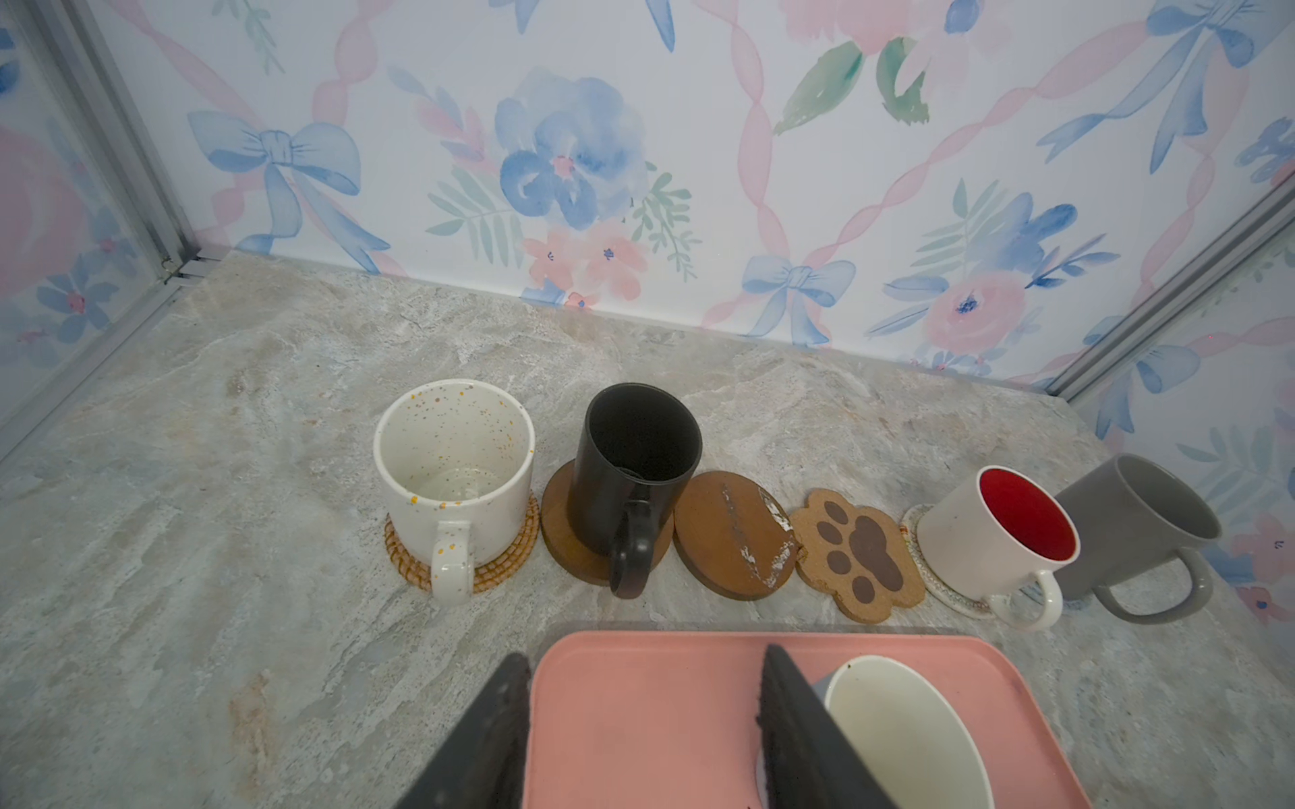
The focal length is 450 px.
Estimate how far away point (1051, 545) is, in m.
0.38
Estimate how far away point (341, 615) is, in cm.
28.5
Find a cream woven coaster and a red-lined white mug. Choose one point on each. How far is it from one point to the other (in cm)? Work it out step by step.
Cream woven coaster: at (936, 591), depth ~ 39.8 cm
Red-lined white mug: at (982, 545), depth ~ 36.5 cm
Offset in the image plane ~ 4.9 cm
Depth offset = 39.8 - 36.5 = 3.3 cm
Straight-line distance = sqrt(offset in the image plane**2 + depth offset**2) = sqrt(4.9**2 + 3.3**2) = 5.9 cm
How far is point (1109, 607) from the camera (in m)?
0.41
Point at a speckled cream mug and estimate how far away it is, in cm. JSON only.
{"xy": [455, 469], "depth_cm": 34.7}
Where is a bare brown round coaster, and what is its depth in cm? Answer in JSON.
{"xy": [730, 533], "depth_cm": 37.8}
